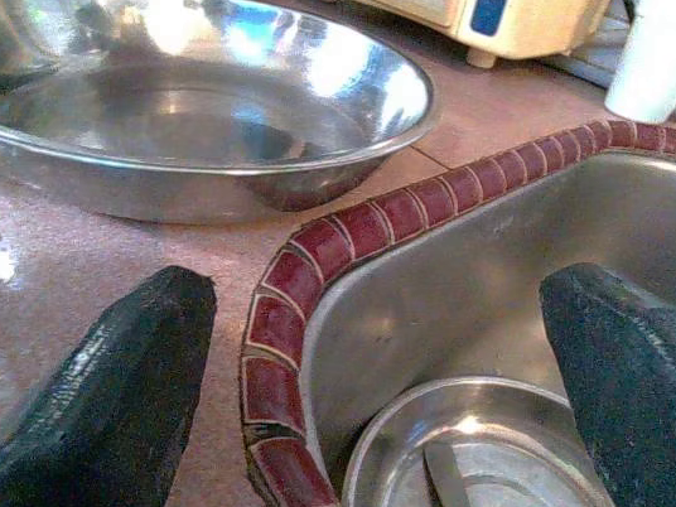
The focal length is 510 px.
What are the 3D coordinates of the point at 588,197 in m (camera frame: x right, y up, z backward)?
(0.146, 0.033, -0.293)

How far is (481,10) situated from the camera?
0.291m

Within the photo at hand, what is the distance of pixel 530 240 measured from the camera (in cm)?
27.7

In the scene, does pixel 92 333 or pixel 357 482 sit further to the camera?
pixel 357 482

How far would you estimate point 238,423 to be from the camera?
0.109m

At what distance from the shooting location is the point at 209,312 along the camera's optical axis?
92 millimetres

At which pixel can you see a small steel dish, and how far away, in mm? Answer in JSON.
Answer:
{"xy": [493, 483], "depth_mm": 255}

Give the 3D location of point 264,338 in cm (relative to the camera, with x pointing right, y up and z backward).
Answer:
(-1.9, -2.1, -12.7)

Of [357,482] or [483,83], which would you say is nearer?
[357,482]

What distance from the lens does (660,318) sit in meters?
0.072

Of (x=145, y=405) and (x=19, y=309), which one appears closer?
(x=145, y=405)

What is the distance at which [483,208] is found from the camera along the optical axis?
0.224m

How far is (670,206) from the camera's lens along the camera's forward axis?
0.983ft

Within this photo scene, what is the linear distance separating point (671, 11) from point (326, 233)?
9.68 inches

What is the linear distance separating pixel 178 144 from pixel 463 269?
0.137 meters

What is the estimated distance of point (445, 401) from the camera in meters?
0.280

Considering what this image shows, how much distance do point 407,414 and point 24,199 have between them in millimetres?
206

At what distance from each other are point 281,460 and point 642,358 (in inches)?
2.68
